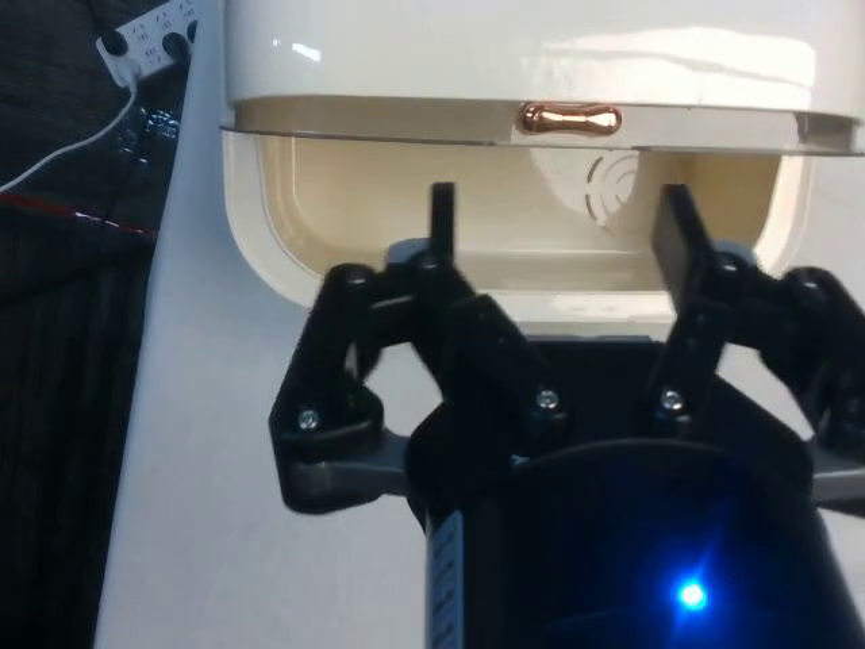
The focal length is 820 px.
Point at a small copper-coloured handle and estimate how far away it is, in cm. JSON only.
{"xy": [538, 118], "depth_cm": 35.6}
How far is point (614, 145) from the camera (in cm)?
36.5
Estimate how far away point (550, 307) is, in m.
0.50
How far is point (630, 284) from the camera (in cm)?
52.4
